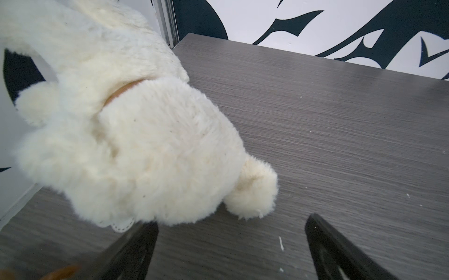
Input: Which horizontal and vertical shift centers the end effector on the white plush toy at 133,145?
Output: left 2 inches, up 2 inches
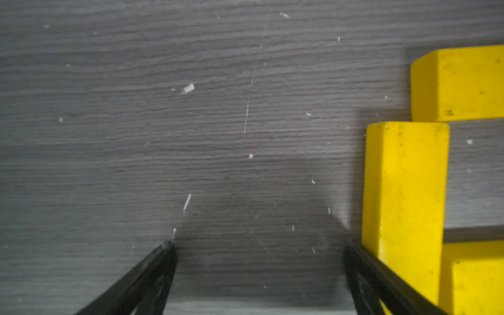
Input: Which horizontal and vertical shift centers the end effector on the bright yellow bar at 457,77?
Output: right 4 inches, up 3 inches
